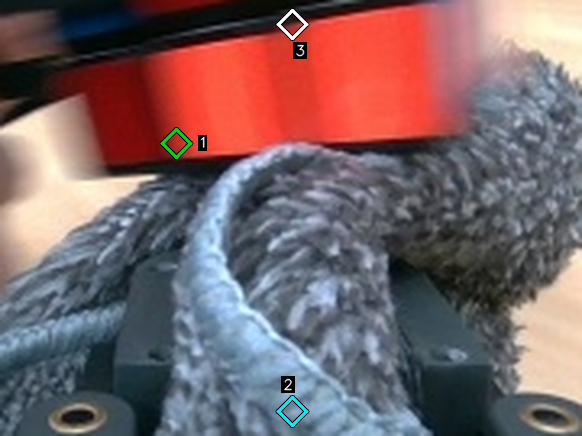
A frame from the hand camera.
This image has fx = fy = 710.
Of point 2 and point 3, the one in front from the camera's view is point 2.
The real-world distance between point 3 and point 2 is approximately 47 millimeters.
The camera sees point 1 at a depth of 96 millimeters.
